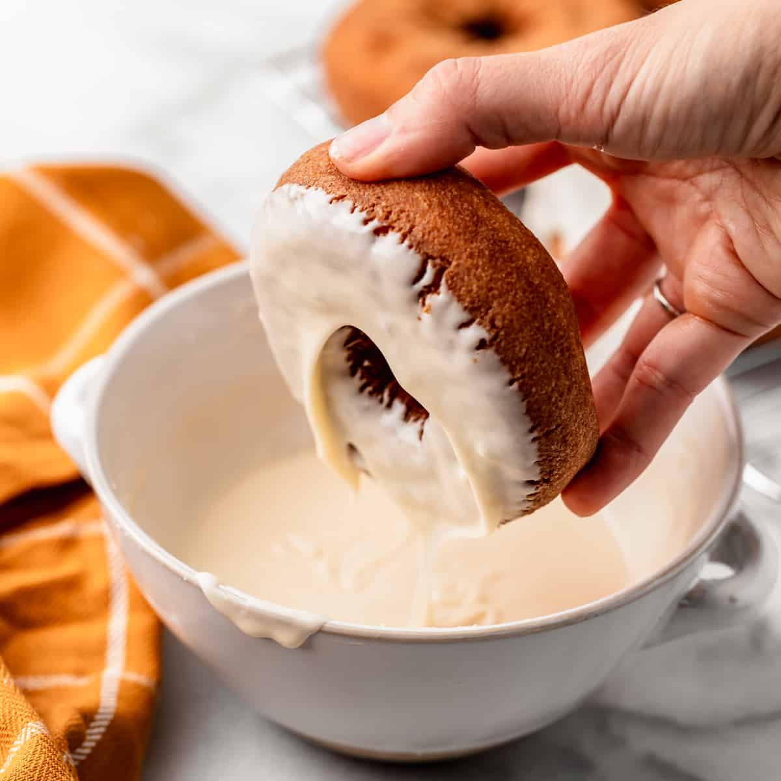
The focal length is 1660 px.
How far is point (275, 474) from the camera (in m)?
0.49
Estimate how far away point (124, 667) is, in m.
0.41
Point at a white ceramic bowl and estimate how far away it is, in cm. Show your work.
Position in the image: (342, 659)
Edges: (52, 418), (741, 616)
Apparent size = √((741 − 52)² + (616 − 418)²) = 717 px
Real size ≈ 16.1 cm
Depth = focal length × real size ÷ apparent size = 1660 × 16.1 ÷ 717 = 37.3 cm
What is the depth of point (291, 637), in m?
0.34
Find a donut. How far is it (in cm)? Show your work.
Position in the image: (425, 340)
Edges: (287, 171), (550, 499)
Apparent size = √((550 − 287)² + (499 − 171)²) = 420 px
Real size ≈ 8.9 cm
Depth = focal length × real size ÷ apparent size = 1660 × 8.9 ÷ 420 = 35.2 cm
